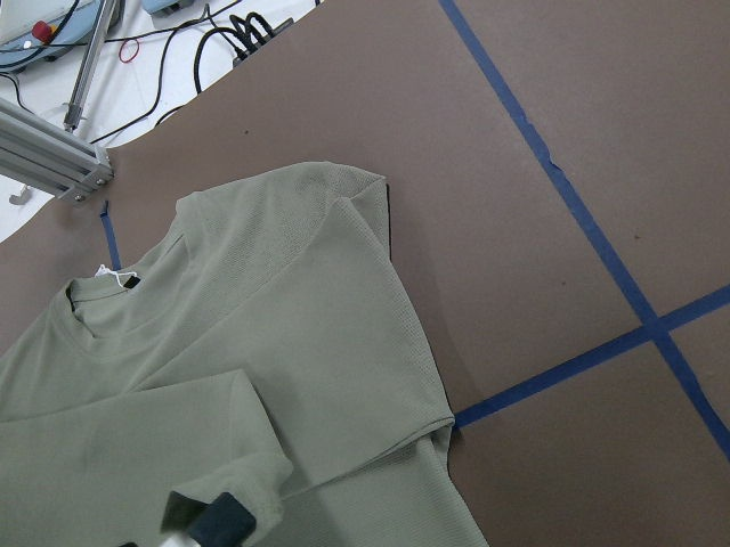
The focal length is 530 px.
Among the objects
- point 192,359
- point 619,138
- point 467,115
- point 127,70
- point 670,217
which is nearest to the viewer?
point 670,217

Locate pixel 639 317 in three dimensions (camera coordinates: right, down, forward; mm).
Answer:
(174, 29, 337)

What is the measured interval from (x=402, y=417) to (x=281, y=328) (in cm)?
12.9

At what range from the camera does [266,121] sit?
1.658 ft

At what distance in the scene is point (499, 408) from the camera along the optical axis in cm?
35.8

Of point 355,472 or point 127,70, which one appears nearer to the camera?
point 355,472

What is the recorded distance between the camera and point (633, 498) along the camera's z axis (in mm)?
315

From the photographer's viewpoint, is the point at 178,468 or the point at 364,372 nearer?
the point at 364,372

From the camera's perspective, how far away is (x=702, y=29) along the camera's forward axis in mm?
363

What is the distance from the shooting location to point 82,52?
0.838 m

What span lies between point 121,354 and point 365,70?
1.156 ft

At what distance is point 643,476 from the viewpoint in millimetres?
315

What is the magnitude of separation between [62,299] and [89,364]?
0.084 metres

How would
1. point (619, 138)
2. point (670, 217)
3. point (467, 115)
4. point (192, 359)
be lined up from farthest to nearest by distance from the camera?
point (192, 359)
point (467, 115)
point (619, 138)
point (670, 217)

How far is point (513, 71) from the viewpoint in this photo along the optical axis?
414 mm

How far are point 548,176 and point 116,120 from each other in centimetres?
64.0

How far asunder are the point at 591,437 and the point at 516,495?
61 mm

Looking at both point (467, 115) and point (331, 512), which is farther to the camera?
point (467, 115)

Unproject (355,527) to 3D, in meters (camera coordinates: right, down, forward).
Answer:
(-0.008, 0.181, 0.374)

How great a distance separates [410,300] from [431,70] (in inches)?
7.79

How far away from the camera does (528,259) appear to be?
14.72 inches

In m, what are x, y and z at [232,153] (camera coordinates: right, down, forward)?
(-0.131, -0.116, 0.513)

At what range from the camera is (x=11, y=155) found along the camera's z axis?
48.9 cm
